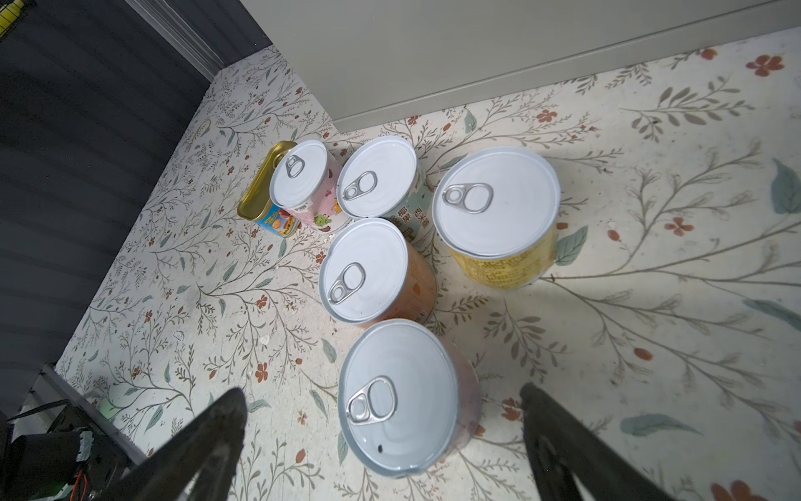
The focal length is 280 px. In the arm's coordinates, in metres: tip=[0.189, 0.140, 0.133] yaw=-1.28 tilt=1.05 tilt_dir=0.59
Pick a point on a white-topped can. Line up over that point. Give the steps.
White-topped can: pixel (410, 395)
Where the gripper would land: (439, 405)
Gap right in the image ≈ -0.016 m
Gap up in the image ≈ 0.005 m
Image right, in the arm's axes = (cos(yaw), sin(yaw)) = (cos(-1.28), sin(-1.28)) = (0.287, -0.958)
Image up, in the arm's axes = (-sin(yaw), cos(yaw)) = (0.958, 0.287)
Move = gap right × image right + gap up × image up = -0.016 × (0.287, -0.958) + 0.005 × (0.958, 0.287) = (0.000, 0.017) m
Goal = tip + move = (0.189, 0.140) + (0.000, 0.017) = (0.189, 0.157) m
Distance to move = √(0.000² + 0.017²) = 0.017 m
Lined up to begin with (within 0.02 m)? 0.017 < 0.02, so yes
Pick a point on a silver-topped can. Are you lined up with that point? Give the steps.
Silver-topped can: pixel (376, 275)
Where the gripper would land: (439, 405)
Gap right in the image ≈ -0.036 m
Gap up in the image ≈ 0.074 m
Image right, in the arm's axes = (cos(yaw), sin(yaw)) = (cos(-1.28), sin(-1.28)) = (0.287, -0.958)
Image up, in the arm's axes = (-sin(yaw), cos(yaw)) = (0.958, 0.287)
Move = gap right × image right + gap up × image up = -0.036 × (0.287, -0.958) + 0.074 × (0.958, 0.287) = (0.061, 0.056) m
Goal = tip + move = (0.189, 0.140) + (0.061, 0.056) = (0.250, 0.196) m
Distance to move = √(0.061² + 0.056²) = 0.083 m
Lined up (within 0.02 m)? 0.083 ≥ 0.02, so no
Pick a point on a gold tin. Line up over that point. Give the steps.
Gold tin: pixel (496, 197)
Where the gripper would land: (439, 405)
Gap right in the image ≈ 0.050 m
Gap up in the image ≈ 0.107 m
Image right, in the arm's axes = (cos(yaw), sin(yaw)) = (cos(-1.28), sin(-1.28)) = (0.287, -0.958)
Image up, in the arm's axes = (-sin(yaw), cos(yaw)) = (0.958, 0.287)
Move = gap right × image right + gap up × image up = 0.050 × (0.287, -0.958) + 0.107 × (0.958, 0.287) = (0.117, -0.017) m
Goal = tip + move = (0.189, 0.140) + (0.117, -0.017) = (0.306, 0.123) m
Distance to move = √(0.117² + (-0.017)²) = 0.118 m
Lined up to begin with (within 0.02 m)? 0.118 ≥ 0.02, so no
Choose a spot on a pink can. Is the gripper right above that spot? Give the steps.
Pink can: pixel (307, 171)
Where the gripper would land: (439, 405)
Gap right in the image ≈ -0.115 m
Gap up in the image ≈ 0.195 m
Image right, in the arm's axes = (cos(yaw), sin(yaw)) = (cos(-1.28), sin(-1.28)) = (0.287, -0.958)
Image up, in the arm's axes = (-sin(yaw), cos(yaw)) = (0.958, 0.287)
Move = gap right × image right + gap up × image up = -0.115 × (0.287, -0.958) + 0.195 × (0.958, 0.287) = (0.154, 0.166) m
Goal = tip + move = (0.189, 0.140) + (0.154, 0.166) = (0.343, 0.306) m
Distance to move = √(0.154² + 0.166²) = 0.226 m
Lined up (within 0.02 m)? 0.226 ≥ 0.02, so no
